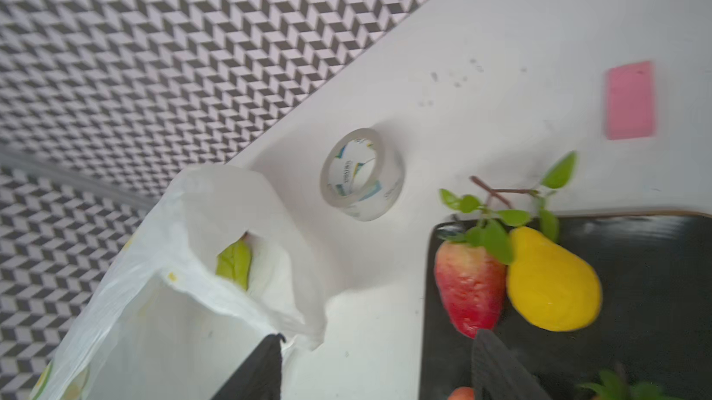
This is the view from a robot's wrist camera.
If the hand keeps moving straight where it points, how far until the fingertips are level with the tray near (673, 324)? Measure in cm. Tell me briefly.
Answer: Looks like 5.8 cm.
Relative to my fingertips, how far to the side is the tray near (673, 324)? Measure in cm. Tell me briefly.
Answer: Around 19.8 cm to the right.
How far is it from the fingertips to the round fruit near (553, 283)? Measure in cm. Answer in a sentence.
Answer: It's 14.5 cm.
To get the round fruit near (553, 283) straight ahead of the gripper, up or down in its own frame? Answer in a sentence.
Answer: Go down.
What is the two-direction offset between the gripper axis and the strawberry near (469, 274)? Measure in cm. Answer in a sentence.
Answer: Move the gripper 8.6 cm to the right and 6.6 cm down.
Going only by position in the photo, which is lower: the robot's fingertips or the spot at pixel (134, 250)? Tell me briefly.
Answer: In the photo, the robot's fingertips appear lower than the spot at pixel (134, 250).
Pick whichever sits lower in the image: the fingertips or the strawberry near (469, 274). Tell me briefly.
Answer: In the image, the fingertips appear lower than the strawberry near (469, 274).
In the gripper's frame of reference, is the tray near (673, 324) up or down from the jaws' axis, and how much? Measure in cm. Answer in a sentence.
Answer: The up/down move of the end effector in its own frame that lines it up with the tray near (673, 324) is 6.7 cm down.
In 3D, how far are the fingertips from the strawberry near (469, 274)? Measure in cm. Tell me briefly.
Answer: 14.7 cm.
